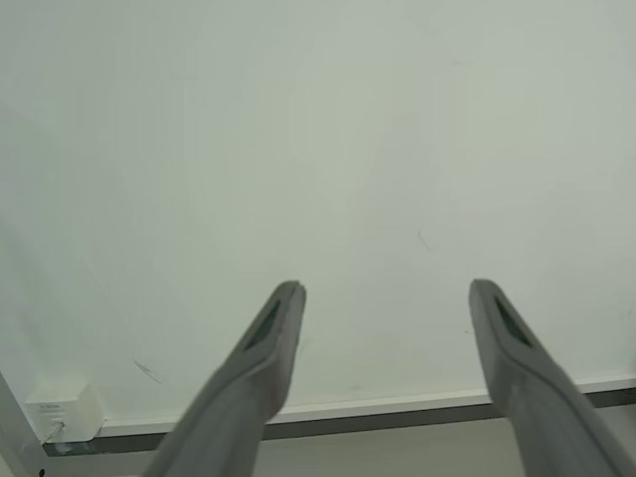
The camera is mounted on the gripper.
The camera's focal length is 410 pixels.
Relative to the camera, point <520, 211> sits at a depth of 23.1 inches.
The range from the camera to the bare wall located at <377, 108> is 21.7 inches.
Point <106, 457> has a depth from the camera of 29.6 inches.
